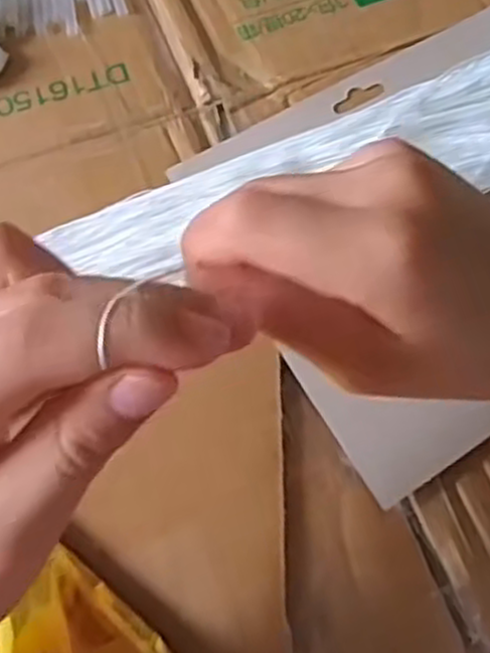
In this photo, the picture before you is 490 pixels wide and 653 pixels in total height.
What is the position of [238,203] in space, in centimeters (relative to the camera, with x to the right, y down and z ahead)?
(-0.1, -2.7, 16.4)

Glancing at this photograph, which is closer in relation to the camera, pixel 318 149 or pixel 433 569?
pixel 433 569

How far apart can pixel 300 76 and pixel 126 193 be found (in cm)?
10.2

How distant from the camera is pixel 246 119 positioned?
350 millimetres

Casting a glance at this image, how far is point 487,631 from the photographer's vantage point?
27.9 centimetres

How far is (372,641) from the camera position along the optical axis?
278mm

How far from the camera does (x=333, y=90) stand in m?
0.35

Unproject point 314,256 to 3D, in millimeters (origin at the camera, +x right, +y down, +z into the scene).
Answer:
(14, -15, 161)

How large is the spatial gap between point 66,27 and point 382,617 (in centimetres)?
29.7

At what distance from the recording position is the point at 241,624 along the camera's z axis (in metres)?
0.28

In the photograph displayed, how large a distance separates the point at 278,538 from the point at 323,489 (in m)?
0.02

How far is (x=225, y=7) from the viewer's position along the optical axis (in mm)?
378

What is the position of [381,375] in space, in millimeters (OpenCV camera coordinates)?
(31, 10, 179)

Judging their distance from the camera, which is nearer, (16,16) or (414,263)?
(414,263)

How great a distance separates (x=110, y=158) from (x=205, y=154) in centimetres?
4.3

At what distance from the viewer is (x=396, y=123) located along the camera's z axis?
317 mm

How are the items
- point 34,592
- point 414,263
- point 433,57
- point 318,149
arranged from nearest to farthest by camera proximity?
point 414,263 → point 34,592 → point 318,149 → point 433,57

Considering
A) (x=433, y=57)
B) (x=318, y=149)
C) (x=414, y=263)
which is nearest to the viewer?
(x=414, y=263)

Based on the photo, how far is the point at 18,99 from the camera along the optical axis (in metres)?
0.36

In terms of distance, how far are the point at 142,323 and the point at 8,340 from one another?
22mm

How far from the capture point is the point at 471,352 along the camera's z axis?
0.17m

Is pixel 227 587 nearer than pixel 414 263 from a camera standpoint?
No

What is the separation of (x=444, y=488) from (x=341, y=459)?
38 mm
